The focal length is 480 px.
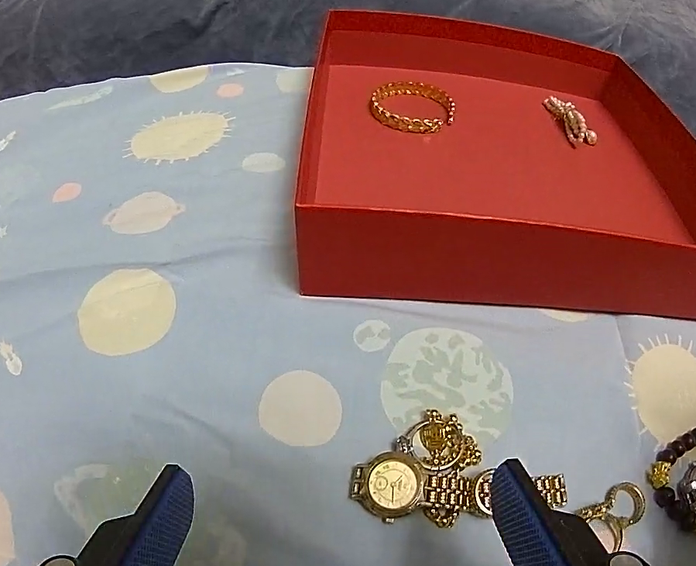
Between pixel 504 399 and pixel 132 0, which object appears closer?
pixel 504 399

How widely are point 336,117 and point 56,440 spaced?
0.800ft

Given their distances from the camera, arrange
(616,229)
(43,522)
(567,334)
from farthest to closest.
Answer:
1. (616,229)
2. (567,334)
3. (43,522)

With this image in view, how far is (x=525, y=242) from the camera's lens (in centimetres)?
17.4

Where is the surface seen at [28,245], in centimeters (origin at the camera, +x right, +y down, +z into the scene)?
(-16.9, -2.6, 21.4)

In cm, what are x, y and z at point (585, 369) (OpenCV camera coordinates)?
(10.3, 3.4, 18.6)

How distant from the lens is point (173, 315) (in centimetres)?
19.1

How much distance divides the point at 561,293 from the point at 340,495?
0.414 ft

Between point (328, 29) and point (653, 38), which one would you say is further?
point (653, 38)

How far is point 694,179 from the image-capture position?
0.243m

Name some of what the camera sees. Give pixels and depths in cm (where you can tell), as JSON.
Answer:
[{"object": "gold link band", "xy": [396, 487]}, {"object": "counter", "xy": [48, 293], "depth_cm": 19.4}, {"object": "gold chain-link bangle", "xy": [412, 107]}]

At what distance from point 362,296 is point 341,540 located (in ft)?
0.327

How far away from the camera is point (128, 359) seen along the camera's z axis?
176 millimetres

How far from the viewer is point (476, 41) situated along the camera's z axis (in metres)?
0.333

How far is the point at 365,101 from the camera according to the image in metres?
0.315

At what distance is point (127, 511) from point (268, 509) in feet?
0.163

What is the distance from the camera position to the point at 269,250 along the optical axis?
0.217 metres

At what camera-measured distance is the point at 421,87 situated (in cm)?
32.4
